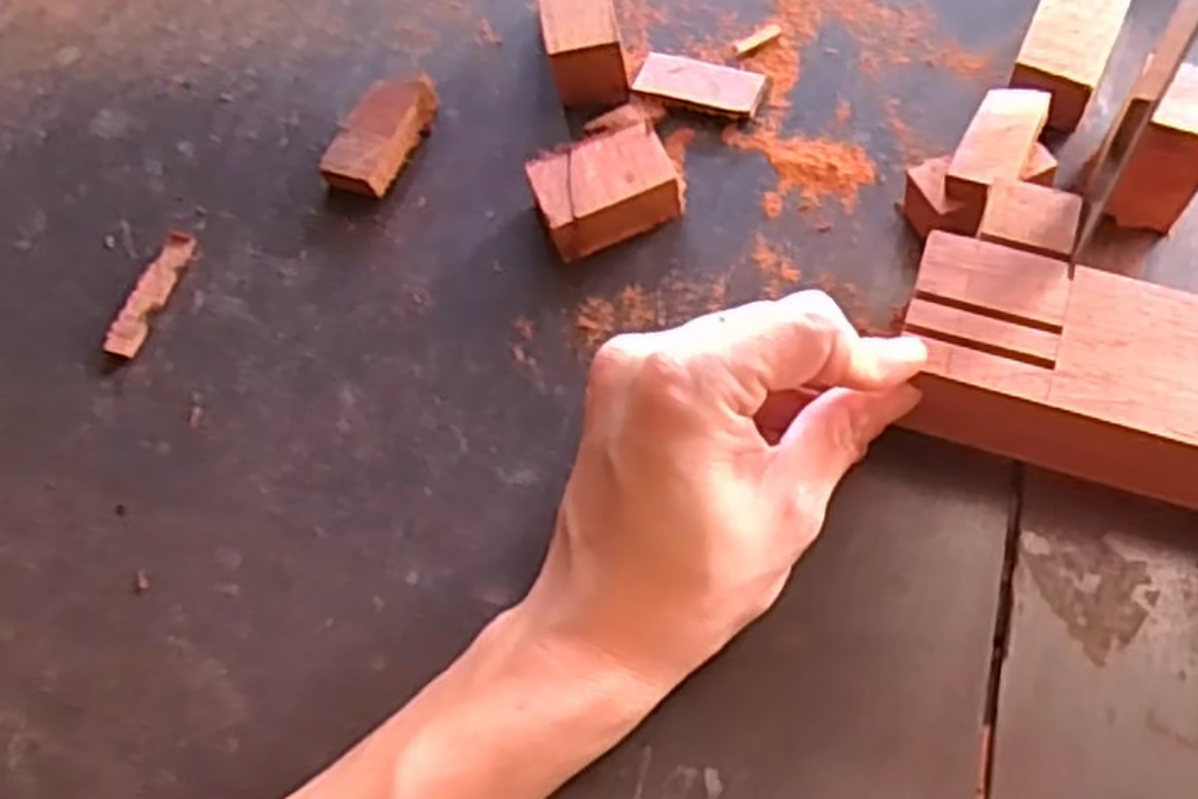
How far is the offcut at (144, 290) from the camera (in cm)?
38.4
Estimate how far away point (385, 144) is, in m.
0.40
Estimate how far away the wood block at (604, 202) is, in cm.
38.7
